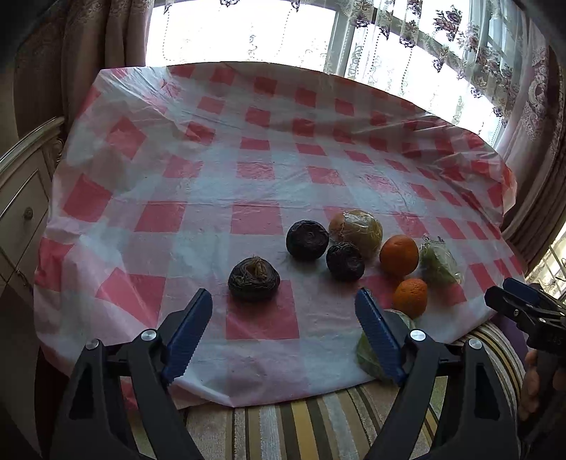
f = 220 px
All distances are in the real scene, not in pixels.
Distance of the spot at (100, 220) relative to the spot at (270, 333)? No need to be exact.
232 millimeters.
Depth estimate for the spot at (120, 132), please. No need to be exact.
223 millimeters.
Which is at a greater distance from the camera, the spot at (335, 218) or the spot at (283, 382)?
The spot at (335, 218).
